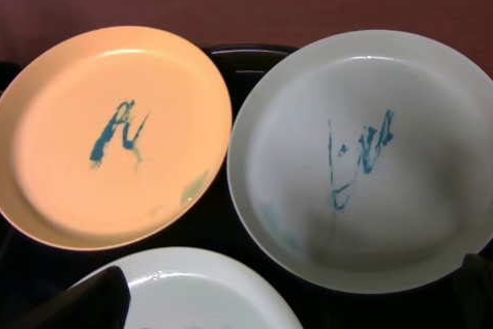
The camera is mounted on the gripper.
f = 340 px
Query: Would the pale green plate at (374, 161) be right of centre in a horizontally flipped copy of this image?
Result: No
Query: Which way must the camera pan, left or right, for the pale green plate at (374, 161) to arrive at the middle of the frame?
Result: Right
